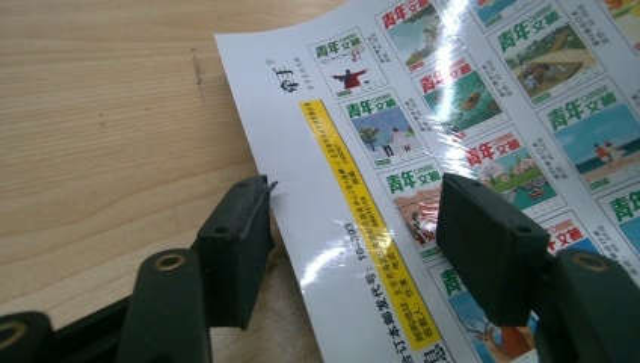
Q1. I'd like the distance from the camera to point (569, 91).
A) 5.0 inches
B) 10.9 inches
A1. A) 5.0 inches

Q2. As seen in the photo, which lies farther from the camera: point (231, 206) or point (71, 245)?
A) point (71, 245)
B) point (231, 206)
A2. A) point (71, 245)

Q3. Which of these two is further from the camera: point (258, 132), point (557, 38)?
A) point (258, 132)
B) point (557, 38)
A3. B) point (557, 38)

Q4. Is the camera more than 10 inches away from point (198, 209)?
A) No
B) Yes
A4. A) No

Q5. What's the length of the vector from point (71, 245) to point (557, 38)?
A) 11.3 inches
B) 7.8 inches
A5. B) 7.8 inches

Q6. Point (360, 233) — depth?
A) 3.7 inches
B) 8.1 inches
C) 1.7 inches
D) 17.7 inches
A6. A) 3.7 inches

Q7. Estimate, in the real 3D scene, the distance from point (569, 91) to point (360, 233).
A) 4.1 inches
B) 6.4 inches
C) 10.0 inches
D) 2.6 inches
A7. A) 4.1 inches

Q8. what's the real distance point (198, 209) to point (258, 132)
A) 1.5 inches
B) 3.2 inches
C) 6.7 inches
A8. A) 1.5 inches

